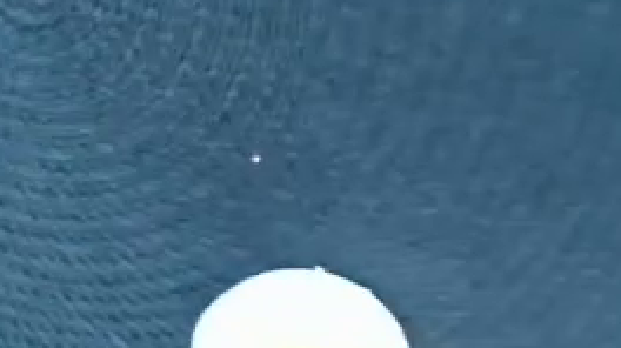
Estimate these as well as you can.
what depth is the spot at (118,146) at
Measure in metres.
About 0.166 m from the camera.
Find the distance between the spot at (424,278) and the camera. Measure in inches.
It's 6.4 in away.
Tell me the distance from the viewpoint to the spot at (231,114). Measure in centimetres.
It's about 15.8 cm away.
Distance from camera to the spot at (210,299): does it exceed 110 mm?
yes
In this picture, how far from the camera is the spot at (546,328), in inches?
6.3 in, roughly.
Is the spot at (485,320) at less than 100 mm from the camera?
no
